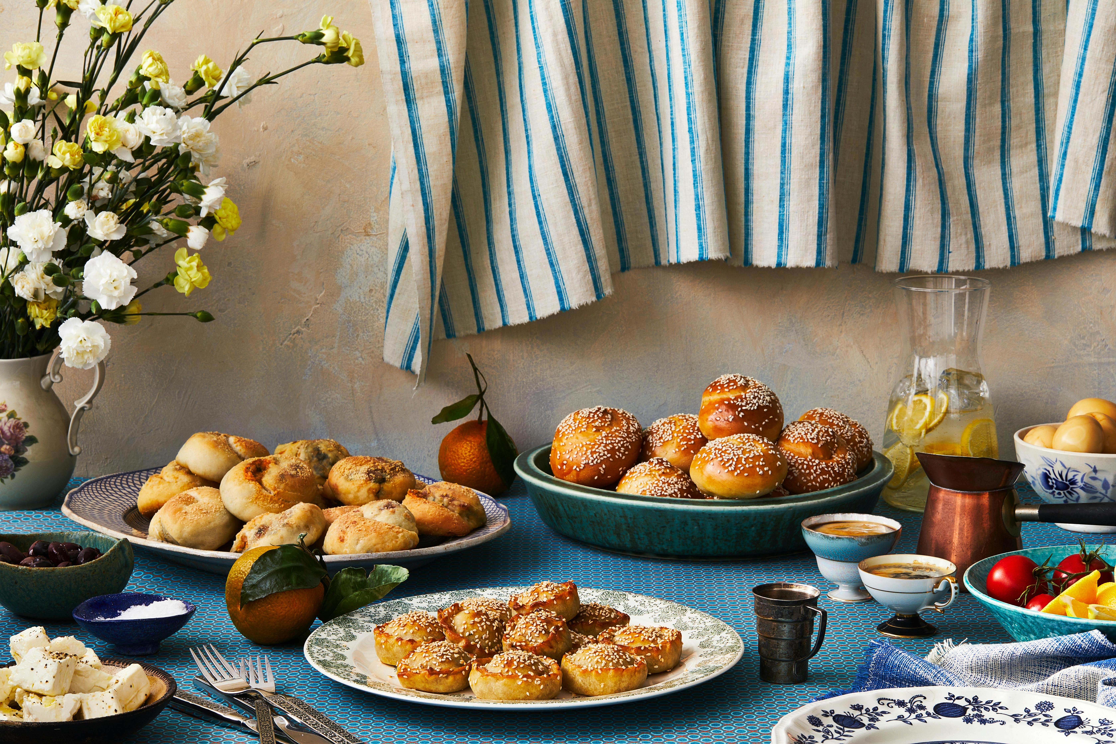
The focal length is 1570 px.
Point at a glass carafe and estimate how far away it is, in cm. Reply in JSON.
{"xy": [936, 383], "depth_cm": 148.2}
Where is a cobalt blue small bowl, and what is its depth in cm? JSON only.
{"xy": [129, 628], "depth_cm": 106.8}
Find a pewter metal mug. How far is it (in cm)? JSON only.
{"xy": [787, 629], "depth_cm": 104.7}
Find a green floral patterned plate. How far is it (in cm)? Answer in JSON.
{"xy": [376, 677], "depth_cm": 103.4}
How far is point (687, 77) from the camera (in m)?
1.498
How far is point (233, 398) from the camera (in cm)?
165.0
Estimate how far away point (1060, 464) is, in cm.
140.1
